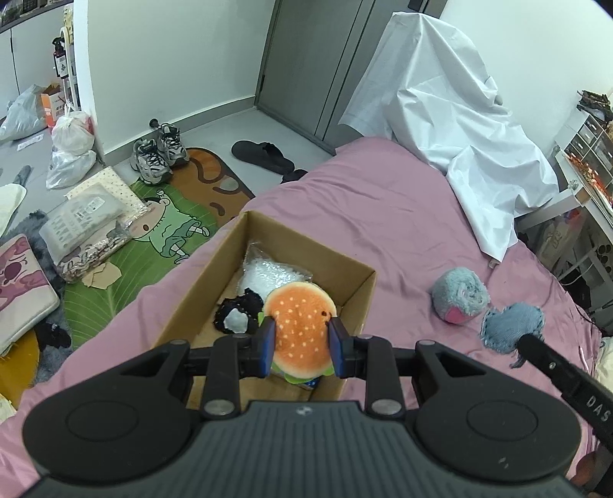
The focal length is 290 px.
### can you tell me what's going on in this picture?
a black gripper is over an open cardboard box on a pink sheet, with a burger-shaped toy between its fingers and shoes, bags and a cartoon mat on the floor nearby.

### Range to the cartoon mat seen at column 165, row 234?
33.6 in

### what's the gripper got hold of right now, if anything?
it's got a burger-shaped toy between its fingers.

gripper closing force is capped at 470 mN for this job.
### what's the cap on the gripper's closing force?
it's capped at 470 mN.

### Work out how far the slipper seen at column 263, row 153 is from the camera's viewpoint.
43.5 in

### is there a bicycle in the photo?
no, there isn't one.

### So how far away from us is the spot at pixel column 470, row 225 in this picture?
20.4 in

